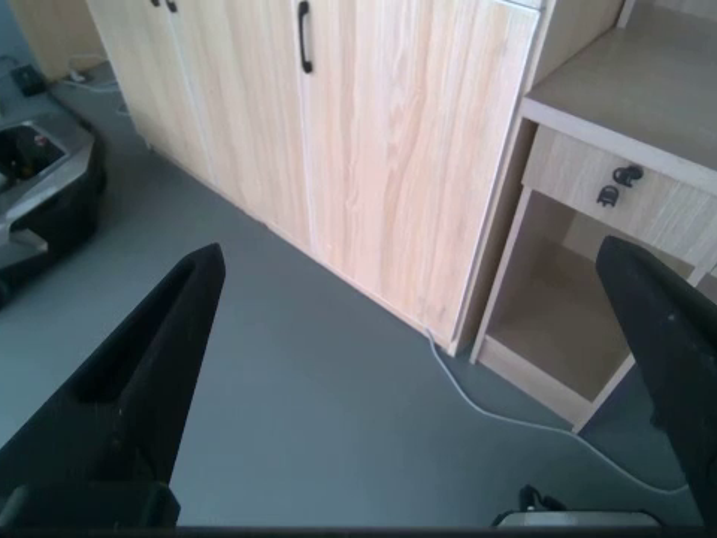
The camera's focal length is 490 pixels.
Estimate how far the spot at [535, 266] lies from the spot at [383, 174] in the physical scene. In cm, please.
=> Roughly 41.8 cm.
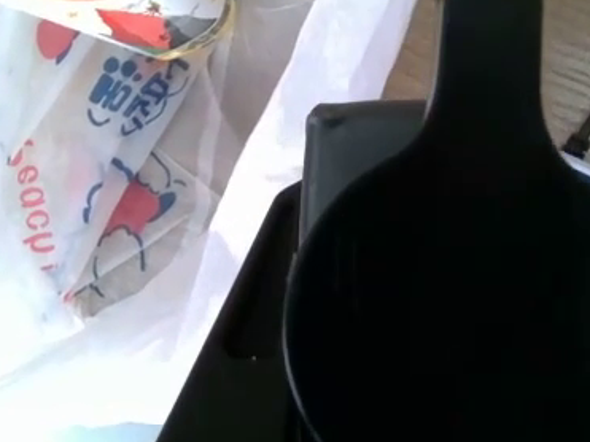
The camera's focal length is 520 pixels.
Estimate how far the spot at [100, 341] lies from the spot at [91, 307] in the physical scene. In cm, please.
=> Roughly 11.8 cm.
